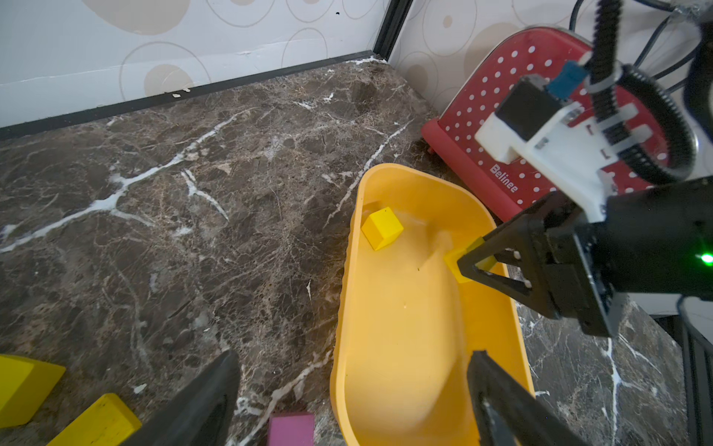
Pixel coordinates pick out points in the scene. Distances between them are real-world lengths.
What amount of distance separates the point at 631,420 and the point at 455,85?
1.776 feet

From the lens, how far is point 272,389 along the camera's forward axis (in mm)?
199

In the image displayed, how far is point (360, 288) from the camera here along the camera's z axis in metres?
0.259

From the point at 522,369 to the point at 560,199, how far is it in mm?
133

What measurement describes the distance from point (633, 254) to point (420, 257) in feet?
0.600

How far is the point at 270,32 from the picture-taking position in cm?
37.1

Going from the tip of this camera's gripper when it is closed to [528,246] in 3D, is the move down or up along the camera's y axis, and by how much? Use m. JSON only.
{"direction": "up", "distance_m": 0.036}

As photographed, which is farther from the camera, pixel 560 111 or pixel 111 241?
pixel 111 241

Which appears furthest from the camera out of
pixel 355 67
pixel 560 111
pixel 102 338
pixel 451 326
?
pixel 355 67

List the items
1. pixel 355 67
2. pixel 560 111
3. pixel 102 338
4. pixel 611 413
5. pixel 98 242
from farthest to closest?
pixel 355 67, pixel 611 413, pixel 98 242, pixel 102 338, pixel 560 111

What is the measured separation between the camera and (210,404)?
7.5 cm

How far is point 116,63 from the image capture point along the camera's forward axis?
0.895 ft

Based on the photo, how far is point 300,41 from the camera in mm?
418

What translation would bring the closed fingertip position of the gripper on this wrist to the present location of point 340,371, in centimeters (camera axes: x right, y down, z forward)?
(-0.9, 3.9, 6.5)

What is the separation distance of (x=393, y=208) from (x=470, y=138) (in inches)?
6.14

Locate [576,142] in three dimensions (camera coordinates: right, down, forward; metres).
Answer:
(0.140, -0.047, 0.157)

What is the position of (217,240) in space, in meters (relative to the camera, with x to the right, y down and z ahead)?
(-0.130, 0.016, 0.238)

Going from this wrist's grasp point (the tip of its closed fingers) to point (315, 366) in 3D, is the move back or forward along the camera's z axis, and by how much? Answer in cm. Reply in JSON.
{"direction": "forward", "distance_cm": 12.1}

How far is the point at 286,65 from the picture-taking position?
42.7cm

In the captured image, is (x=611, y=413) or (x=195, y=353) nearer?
(x=195, y=353)

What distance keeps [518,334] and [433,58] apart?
1.668ft

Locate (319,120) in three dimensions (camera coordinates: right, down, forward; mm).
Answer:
(-49, -139, 364)

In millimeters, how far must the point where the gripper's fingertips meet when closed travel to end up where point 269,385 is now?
143

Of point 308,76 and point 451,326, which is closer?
point 451,326

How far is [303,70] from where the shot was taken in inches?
16.12

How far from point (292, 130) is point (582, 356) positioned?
0.467 metres

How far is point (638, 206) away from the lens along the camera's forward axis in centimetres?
13.8
